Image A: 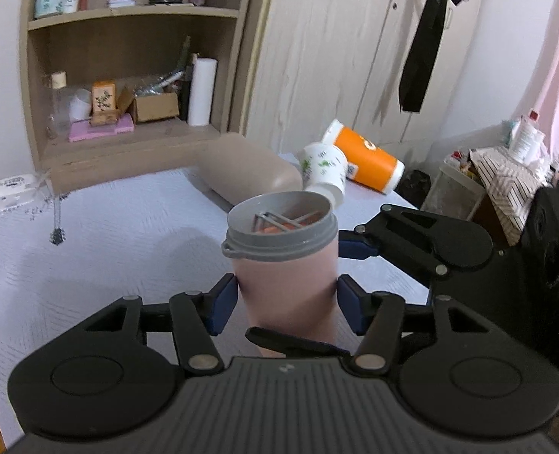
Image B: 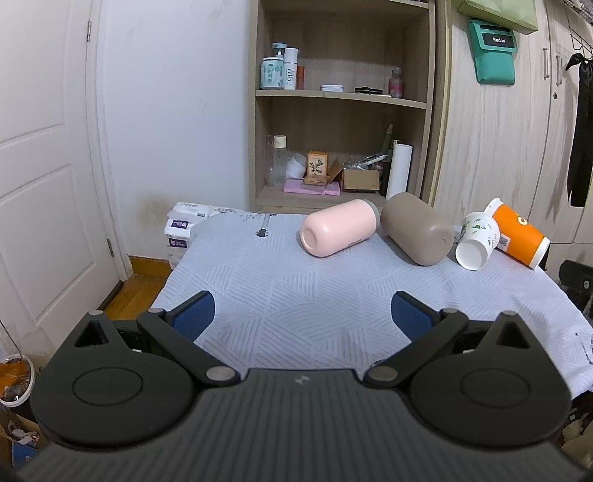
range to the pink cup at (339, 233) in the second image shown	36 cm
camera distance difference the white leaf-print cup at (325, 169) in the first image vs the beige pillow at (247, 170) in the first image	6 cm
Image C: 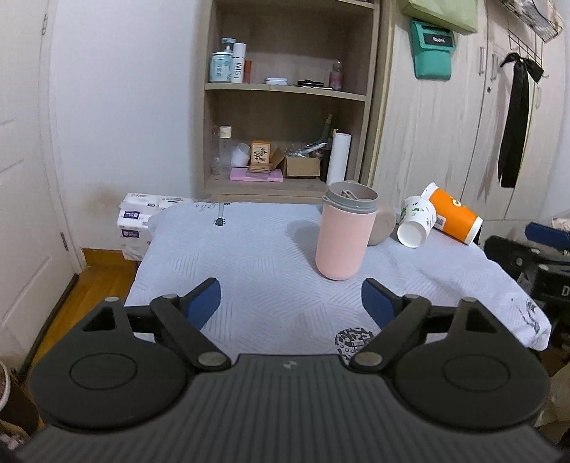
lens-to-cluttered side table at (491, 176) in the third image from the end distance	59 cm
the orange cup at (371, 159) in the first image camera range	42 cm
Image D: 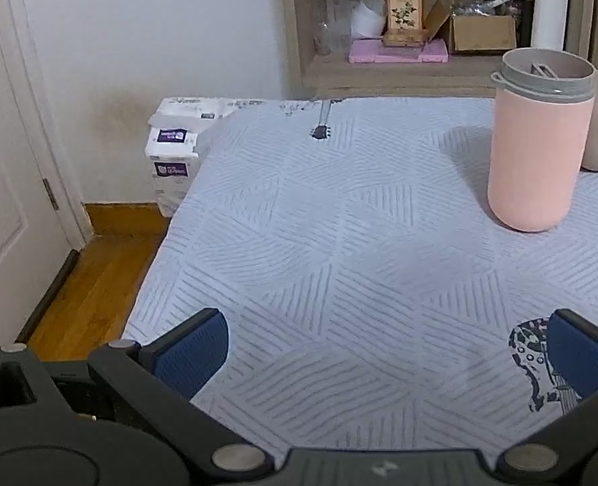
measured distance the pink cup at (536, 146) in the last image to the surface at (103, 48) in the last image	120 cm
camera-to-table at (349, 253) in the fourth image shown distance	32 cm
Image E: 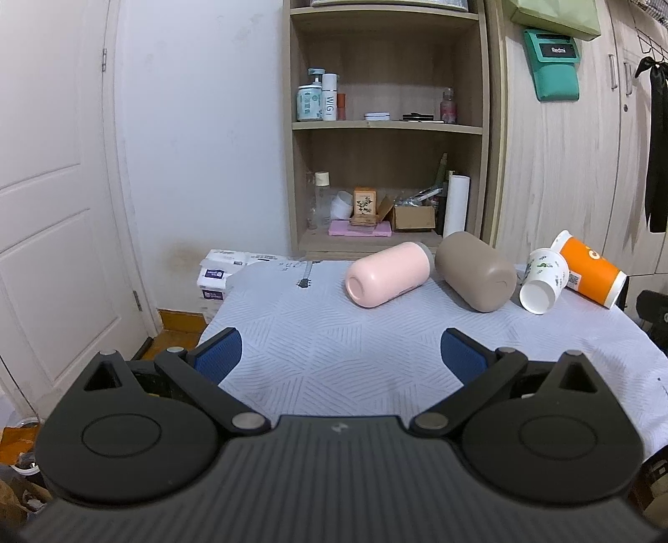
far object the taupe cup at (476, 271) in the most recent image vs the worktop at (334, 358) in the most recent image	the taupe cup
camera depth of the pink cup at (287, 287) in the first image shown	13 cm
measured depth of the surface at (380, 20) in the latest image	63 cm
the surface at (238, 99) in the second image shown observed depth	97 cm
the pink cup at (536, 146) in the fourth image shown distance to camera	26 cm
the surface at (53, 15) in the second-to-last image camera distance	112 cm
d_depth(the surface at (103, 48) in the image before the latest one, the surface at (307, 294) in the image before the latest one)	88 cm
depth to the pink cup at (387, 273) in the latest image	37 cm
